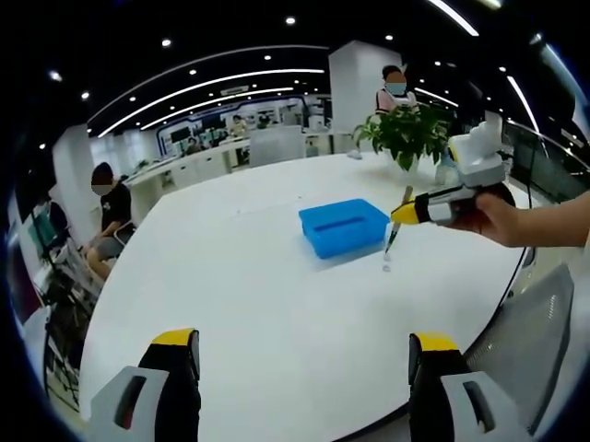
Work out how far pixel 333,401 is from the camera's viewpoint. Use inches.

6.6 inches

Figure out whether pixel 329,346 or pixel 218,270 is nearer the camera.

pixel 329,346

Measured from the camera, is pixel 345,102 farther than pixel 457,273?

yes

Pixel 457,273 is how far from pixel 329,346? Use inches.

11.5 inches

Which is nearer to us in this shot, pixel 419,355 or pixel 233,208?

pixel 419,355

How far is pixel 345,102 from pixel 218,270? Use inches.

125.2 inches

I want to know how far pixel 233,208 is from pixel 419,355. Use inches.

24.9 inches

